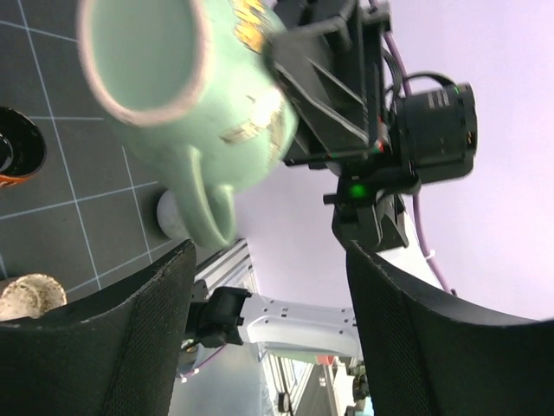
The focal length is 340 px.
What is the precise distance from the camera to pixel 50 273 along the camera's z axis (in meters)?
0.408

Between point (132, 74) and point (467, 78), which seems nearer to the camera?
point (132, 74)

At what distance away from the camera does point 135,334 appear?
8.7 cm

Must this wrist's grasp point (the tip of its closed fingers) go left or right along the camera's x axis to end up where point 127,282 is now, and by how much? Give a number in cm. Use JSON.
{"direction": "left", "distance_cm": 4.1}

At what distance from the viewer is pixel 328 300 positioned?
0.832 meters

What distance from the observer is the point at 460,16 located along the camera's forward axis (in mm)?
596

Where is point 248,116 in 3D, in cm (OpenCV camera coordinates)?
(-1.1, -3.5, 12.8)

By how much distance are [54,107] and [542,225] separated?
32.70 inches

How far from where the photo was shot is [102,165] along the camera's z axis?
0.494 m

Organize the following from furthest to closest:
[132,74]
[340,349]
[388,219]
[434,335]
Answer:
[340,349] > [388,219] > [132,74] > [434,335]

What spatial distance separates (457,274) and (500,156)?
0.253 meters

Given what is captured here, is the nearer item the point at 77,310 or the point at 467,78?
the point at 77,310

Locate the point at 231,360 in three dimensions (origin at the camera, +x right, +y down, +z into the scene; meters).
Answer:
(-0.104, 0.335, 0.756)

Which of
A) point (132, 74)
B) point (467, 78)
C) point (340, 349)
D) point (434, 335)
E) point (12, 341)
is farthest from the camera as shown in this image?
point (467, 78)

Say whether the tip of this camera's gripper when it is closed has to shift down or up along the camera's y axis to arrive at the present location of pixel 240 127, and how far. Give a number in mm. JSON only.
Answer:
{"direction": "up", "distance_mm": 49}

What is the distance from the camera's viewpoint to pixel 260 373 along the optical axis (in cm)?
88.1

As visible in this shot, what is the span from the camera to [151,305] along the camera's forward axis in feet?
0.322

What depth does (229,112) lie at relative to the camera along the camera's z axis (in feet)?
0.405

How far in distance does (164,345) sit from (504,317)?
95 millimetres

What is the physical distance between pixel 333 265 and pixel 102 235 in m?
0.509

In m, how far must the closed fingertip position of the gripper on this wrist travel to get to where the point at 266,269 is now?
0.744

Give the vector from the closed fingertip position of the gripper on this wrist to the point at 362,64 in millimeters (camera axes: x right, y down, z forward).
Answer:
(51, -100, 40)

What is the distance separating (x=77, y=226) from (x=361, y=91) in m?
0.417

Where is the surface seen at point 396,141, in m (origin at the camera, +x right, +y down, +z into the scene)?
(0.094, -0.054, 0.269)

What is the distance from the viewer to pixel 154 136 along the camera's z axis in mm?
123

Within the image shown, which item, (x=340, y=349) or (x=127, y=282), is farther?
(x=340, y=349)

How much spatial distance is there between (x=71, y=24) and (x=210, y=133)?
491mm
